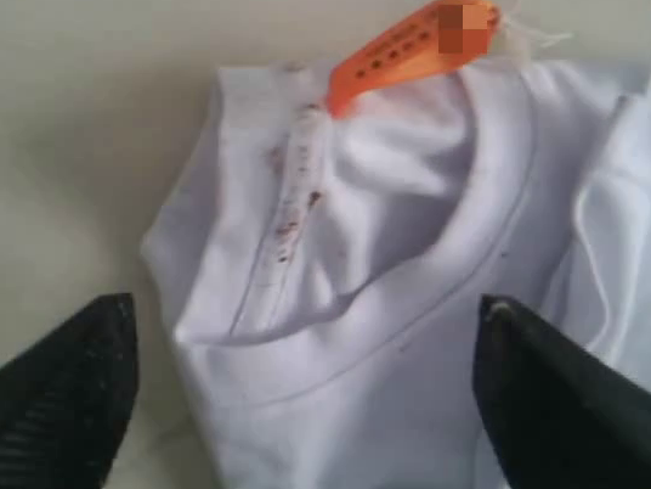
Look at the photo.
**Relative to the gripper, where exactly is the orange neck tag: left/right, above/below, ahead/behind? Measure in millimeters.**
27 millimeters right, 49 millimeters up and 52 millimeters forward.

